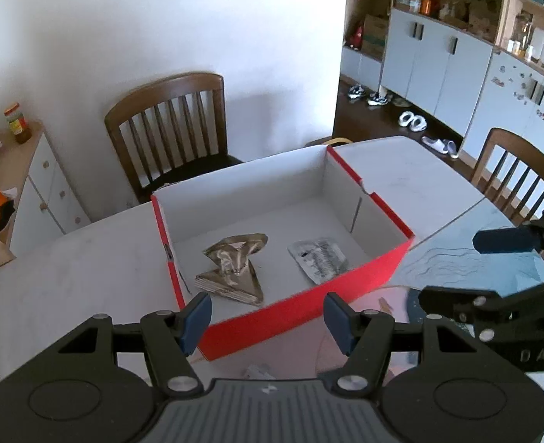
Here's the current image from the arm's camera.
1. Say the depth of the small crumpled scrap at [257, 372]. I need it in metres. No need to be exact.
Approximately 0.31 metres.
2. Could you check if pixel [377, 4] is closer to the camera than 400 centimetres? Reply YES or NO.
YES.
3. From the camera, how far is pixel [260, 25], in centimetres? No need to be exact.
Approximately 93 centimetres.
